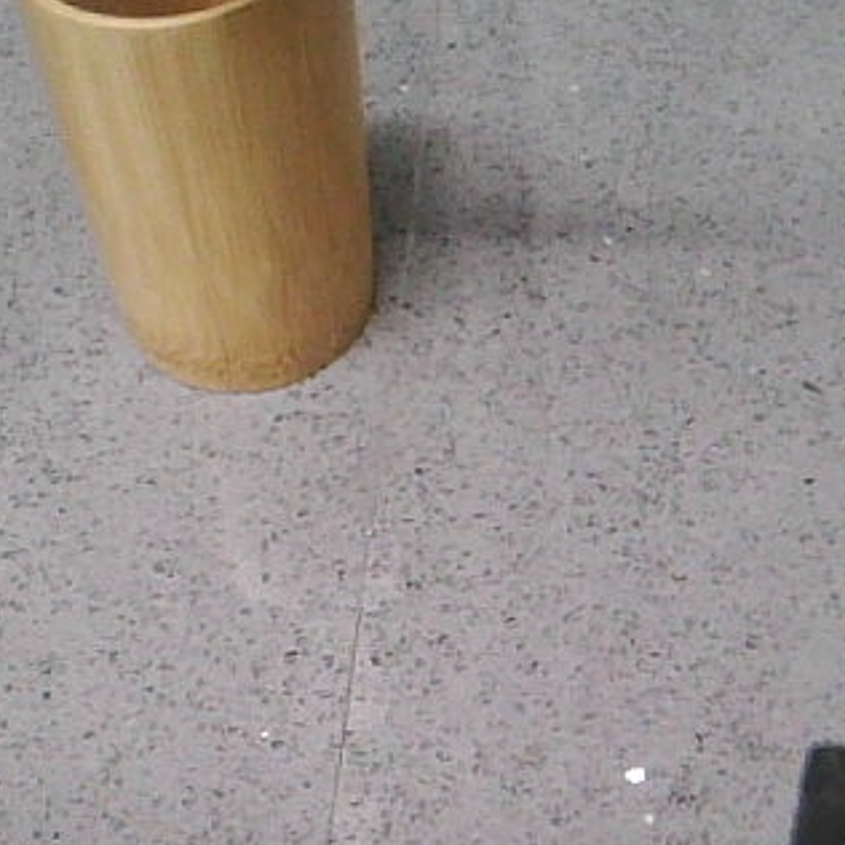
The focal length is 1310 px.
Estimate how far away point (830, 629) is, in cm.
33.7
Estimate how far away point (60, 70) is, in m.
0.298
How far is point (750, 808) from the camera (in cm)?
31.2
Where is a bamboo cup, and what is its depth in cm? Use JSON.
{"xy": [207, 89], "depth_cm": 29.2}
